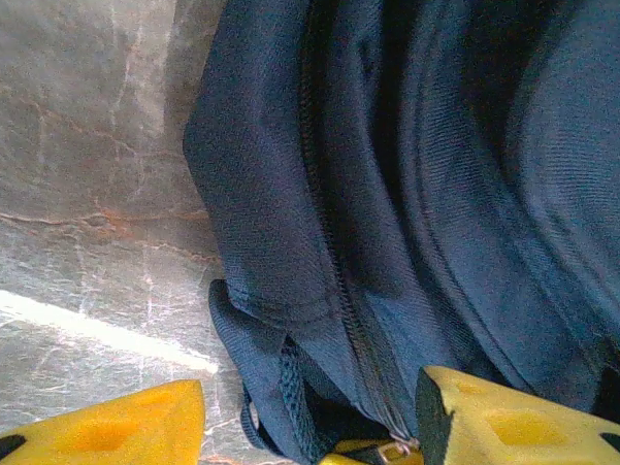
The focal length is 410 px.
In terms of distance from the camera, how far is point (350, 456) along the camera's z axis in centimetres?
14.8

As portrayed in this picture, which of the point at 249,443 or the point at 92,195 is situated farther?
the point at 249,443

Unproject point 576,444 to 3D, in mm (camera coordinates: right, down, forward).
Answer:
(40, 32, 61)

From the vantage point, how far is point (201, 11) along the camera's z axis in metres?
0.11

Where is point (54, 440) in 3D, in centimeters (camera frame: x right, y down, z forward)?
(-4.1, 3.4, 6.3)

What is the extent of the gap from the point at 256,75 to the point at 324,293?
0.06m

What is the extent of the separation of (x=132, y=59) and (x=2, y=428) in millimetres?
120

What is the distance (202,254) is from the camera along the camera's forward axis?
0.14m

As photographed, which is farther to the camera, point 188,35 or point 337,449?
point 337,449

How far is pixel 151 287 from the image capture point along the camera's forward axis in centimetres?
13.2

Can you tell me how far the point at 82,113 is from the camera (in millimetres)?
107

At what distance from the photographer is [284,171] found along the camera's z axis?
0.10 m

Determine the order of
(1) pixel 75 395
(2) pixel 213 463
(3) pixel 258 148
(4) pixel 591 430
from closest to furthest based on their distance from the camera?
(4) pixel 591 430
(3) pixel 258 148
(1) pixel 75 395
(2) pixel 213 463

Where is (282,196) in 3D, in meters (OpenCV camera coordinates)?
(-0.007, -0.009, 0.103)

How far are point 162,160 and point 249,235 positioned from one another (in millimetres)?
38

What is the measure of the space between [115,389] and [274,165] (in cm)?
10.0

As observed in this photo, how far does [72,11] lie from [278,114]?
0.06 metres

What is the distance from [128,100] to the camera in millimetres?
111

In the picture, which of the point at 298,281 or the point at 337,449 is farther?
the point at 337,449

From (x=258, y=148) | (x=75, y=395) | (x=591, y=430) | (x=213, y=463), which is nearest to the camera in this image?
(x=591, y=430)

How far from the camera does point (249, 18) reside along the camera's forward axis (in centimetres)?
9.6

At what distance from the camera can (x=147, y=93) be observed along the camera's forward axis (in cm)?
11.2

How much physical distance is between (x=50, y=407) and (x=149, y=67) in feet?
0.37
